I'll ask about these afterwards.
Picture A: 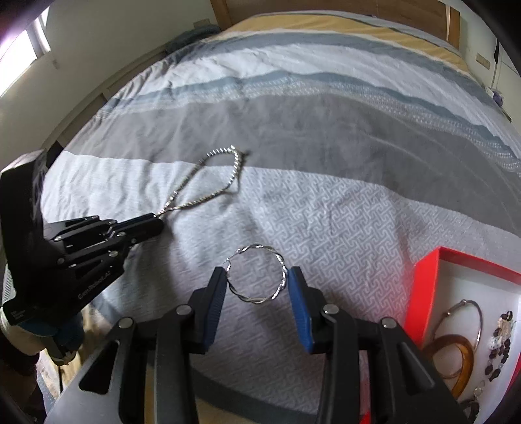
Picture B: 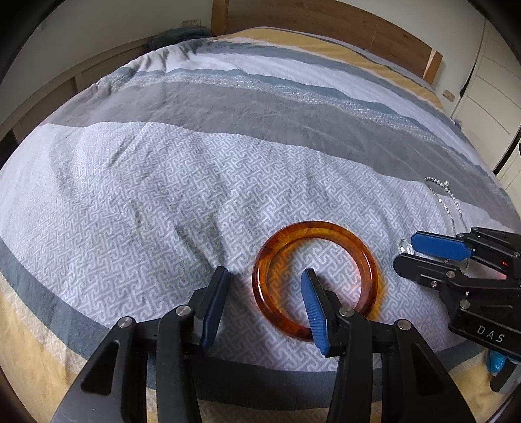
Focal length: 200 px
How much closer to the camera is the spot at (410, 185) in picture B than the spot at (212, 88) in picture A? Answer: 15.6 centimeters
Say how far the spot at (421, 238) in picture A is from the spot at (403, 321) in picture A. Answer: 6.9 centimeters
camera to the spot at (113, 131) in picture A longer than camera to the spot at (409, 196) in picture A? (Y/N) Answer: Y
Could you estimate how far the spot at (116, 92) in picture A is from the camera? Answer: 92.4 centimeters
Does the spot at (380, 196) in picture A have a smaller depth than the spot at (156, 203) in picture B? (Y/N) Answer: N
